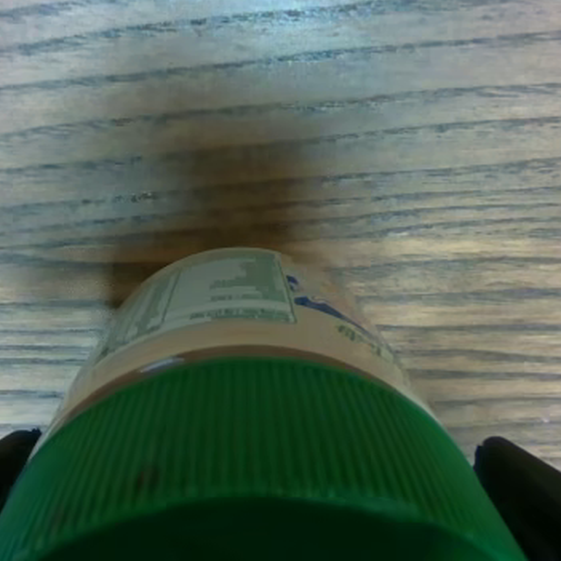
Robot: what's my move to the green-lidded jar seen at <245, 443> in my own frame, on all axes? [inches] Reply in plain English. In the end effector's own frame, reaching the green-lidded jar seen at <245, 443> takes a move of 0.1 inches to the left, 1.2 inches up and 1.1 inches back.
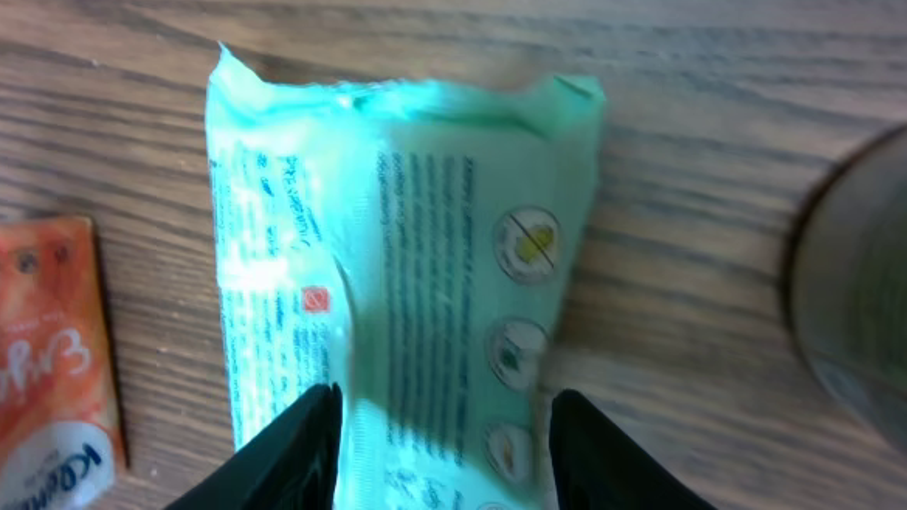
Robot: what's my move to the snack bag seen at <403, 186> in my own frame, on all axes? [inches] Reply in plain English. In the end effector's own frame, reaching the snack bag seen at <403, 186> takes a move of 0.3 inches to the left, 1.6 inches up and 0.6 inches forward.
